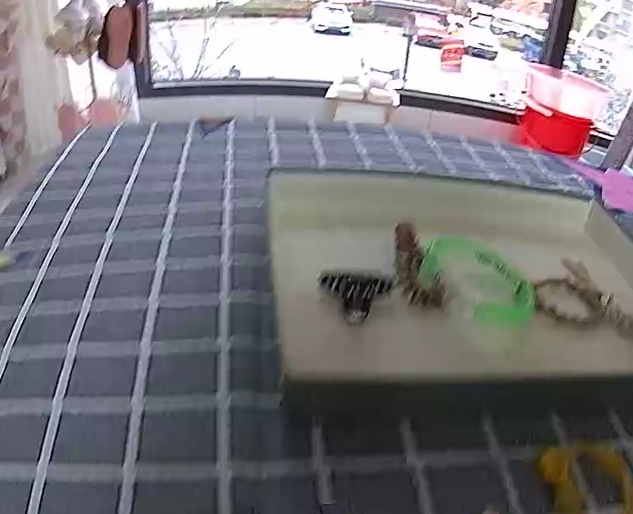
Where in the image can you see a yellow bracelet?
(591, 488)

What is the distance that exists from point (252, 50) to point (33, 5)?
915 millimetres

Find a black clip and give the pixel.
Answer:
(354, 292)

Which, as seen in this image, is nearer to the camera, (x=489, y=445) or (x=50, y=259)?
(x=489, y=445)

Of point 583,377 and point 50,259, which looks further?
point 50,259

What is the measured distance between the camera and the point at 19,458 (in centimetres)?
19.2

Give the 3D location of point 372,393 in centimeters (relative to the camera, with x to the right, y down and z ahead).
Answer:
(2.5, 5.8, 21.1)

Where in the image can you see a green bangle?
(485, 284)

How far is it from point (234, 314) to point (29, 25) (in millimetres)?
1863

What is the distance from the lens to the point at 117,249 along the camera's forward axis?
33.5 cm

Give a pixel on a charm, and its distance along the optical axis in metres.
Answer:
(579, 304), 0.318 metres

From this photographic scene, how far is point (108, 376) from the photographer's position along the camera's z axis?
0.238m

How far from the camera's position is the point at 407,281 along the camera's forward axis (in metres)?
0.295

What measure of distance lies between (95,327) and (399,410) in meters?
0.176

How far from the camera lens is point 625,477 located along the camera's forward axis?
0.658 feet

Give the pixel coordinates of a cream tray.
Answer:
(497,378)

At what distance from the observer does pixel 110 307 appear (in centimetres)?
28.5

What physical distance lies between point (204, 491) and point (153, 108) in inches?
83.85

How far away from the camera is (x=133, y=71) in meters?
1.919

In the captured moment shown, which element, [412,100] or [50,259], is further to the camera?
[412,100]

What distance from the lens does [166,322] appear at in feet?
0.902

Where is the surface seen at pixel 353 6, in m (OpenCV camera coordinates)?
(0.160, -1.066, 1.923)
